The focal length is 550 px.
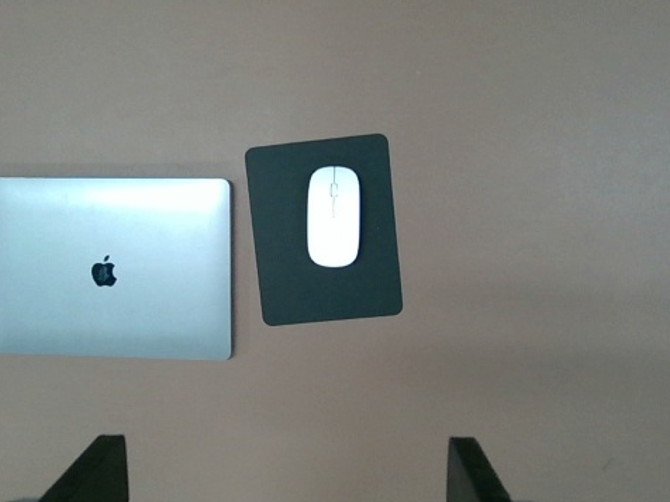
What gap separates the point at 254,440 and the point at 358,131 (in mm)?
388

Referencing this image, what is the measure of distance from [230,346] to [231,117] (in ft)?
0.876

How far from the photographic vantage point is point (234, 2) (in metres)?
0.616

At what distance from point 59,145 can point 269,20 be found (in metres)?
0.285

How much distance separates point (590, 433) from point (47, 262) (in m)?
0.674

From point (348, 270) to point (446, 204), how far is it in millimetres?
136

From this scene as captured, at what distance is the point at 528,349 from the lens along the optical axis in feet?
2.091

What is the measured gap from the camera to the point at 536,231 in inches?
24.69

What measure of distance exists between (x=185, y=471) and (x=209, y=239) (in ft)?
0.946

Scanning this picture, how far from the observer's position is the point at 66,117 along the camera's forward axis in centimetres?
63.0

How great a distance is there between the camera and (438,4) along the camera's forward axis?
61.2cm

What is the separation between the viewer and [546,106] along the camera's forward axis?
617 mm

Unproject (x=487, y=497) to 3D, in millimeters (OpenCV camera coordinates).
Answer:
(33, 54, 118)

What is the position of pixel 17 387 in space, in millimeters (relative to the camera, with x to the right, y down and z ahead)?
(-391, 168, 655)

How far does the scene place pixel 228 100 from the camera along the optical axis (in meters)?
0.625

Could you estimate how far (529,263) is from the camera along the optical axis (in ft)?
2.067

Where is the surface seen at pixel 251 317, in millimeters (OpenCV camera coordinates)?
(-99, 78, 643)

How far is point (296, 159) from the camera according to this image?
0.627m
